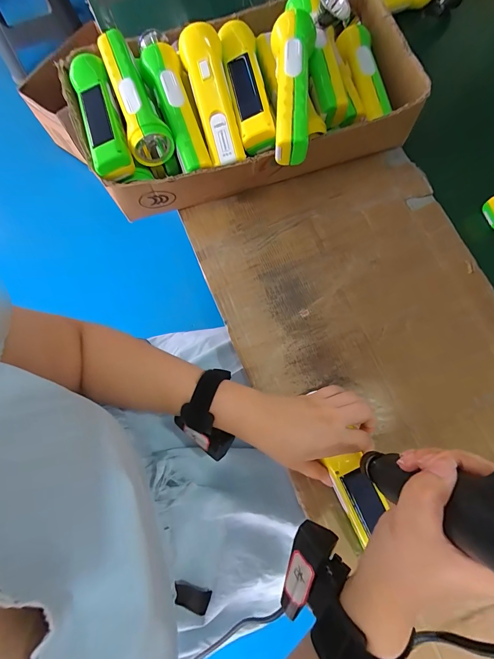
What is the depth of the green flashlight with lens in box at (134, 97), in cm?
38.6
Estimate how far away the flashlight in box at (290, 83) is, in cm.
36.3
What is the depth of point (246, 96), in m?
0.37
